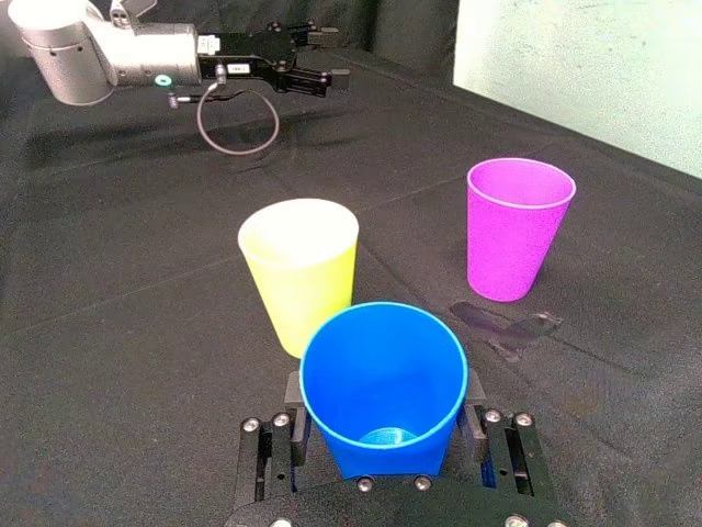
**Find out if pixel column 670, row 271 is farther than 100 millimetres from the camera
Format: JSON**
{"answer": true}

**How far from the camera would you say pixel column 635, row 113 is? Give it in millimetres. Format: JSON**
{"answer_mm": 708}

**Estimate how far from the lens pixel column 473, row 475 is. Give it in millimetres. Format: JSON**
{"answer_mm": 206}

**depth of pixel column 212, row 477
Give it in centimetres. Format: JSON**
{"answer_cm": 21.2}

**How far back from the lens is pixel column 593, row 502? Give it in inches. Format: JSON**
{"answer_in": 7.7}

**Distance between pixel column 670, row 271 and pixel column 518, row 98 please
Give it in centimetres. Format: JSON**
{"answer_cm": 71.3}

